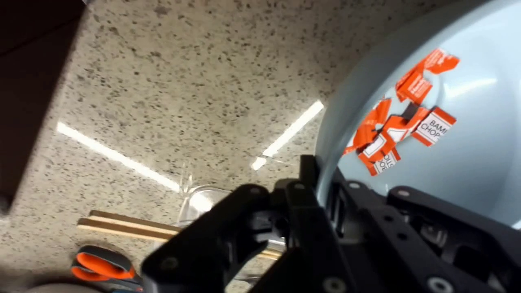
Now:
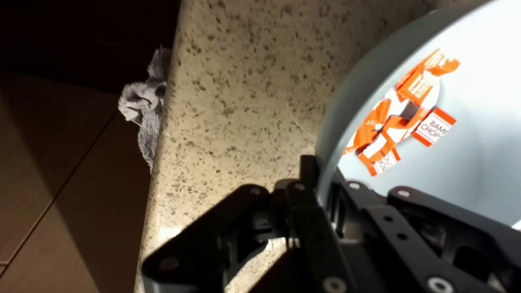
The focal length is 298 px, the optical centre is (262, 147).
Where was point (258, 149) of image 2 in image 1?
[184, 66]
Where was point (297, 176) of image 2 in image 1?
on the gripper
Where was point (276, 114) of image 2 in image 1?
[211, 36]
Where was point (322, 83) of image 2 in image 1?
[264, 22]
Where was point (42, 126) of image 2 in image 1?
out of view
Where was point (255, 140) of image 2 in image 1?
[183, 55]
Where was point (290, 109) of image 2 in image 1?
[226, 37]
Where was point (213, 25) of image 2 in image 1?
out of view
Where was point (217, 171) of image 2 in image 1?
[136, 72]
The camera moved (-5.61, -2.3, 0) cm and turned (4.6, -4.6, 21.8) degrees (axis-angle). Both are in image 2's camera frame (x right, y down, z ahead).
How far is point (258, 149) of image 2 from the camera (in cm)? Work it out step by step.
In image 1: (184, 66)
Lens distortion: small
Without the rotation = (184, 66) rotated by (-4.6, 4.6, -21.8) degrees = (190, 121)
Disparity in x = 190 - 258 = -68 px
Pixels from centre = 190 - 262 = -72 px
Depth = (focal length * move right - pixels from centre * move ahead) / disparity = (298 * (-5.61) - (-72) * 0) / (-68) = (-1671.78 - 0) / (-68) = -1671.78 / (-68) = 24.6 cm
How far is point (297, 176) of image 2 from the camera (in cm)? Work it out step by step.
In image 1: it moves with the camera, so can't triangulate
Depth: about 14.1 cm
